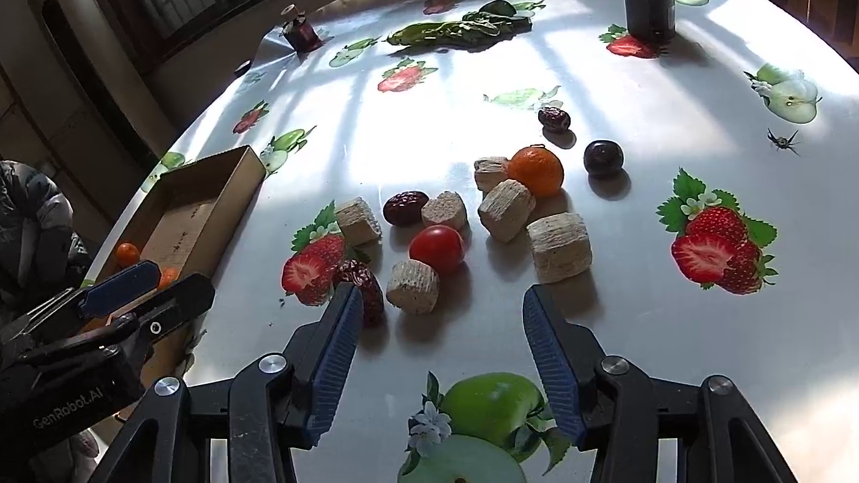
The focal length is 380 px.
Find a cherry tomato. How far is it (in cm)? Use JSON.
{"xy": [438, 247], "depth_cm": 20.7}
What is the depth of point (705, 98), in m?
0.249
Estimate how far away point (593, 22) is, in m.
0.395
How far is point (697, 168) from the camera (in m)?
0.208
